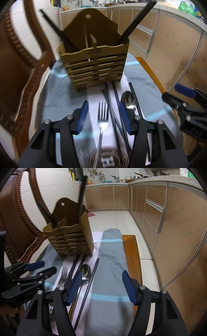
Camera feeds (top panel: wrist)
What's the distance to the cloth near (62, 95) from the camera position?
around 209 mm
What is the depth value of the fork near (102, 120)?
around 168 mm
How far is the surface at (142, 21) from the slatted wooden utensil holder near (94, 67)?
around 796 mm
